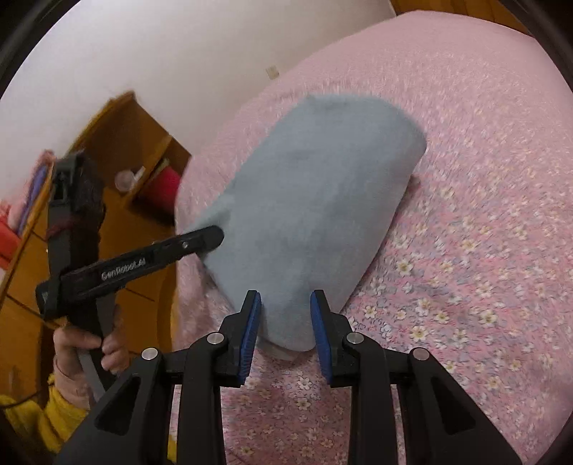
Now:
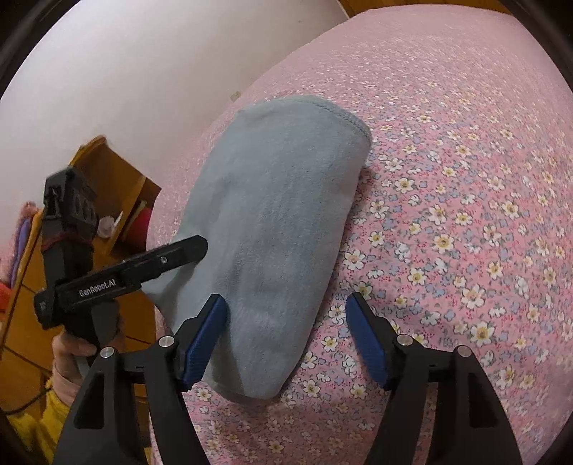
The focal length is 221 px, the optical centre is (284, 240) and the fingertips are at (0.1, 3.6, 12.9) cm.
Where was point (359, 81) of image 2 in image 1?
[413, 90]
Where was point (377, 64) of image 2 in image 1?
[430, 76]
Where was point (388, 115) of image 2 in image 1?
[439, 131]
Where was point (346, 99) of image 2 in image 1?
[402, 105]
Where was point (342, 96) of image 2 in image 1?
[398, 101]
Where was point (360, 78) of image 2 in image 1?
[414, 86]
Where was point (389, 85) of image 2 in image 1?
[441, 101]
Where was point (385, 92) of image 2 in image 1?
[437, 107]
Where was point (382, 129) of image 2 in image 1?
[433, 143]
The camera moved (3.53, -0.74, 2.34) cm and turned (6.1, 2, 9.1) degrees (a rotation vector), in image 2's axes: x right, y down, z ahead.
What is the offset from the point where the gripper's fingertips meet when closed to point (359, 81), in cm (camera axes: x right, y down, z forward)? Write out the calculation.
In image 1: (413, 90)
Lens distortion: too large to triangulate
Depth ≈ 17.0 cm
Right of the camera ≈ 7.6 cm
Down from the camera ≈ -16.0 cm
From the fingertips = (right, down, depth) - fingertips = (7.6, -16.0, 17.0) - (0.1, 3.6, 12.9) = (7.5, -19.6, 4.1) cm
Between the fingers? no
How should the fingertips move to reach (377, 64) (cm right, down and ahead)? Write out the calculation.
In image 1: (430, 76)
Lens distortion: too large to triangulate
Depth ≈ 17.3 cm
Right of the camera ≈ 10.6 cm
Down from the camera ≈ -20.1 cm
From the fingertips = (right, down, depth) - fingertips = (10.6, -20.1, 17.3) - (0.1, 3.6, 12.9) = (10.5, -23.7, 4.4) cm
Between the fingers? no
